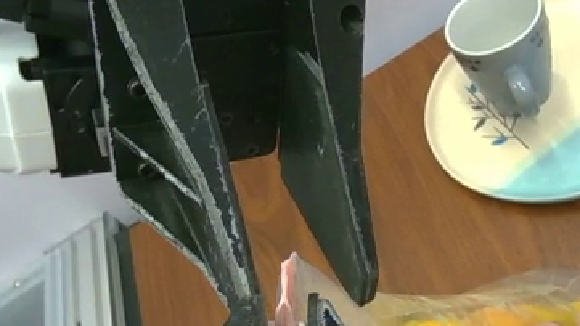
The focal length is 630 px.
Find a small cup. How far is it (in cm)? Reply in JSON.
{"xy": [497, 29], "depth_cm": 46.5}
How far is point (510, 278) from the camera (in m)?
0.451
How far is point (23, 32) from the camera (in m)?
0.275
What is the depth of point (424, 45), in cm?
60.6
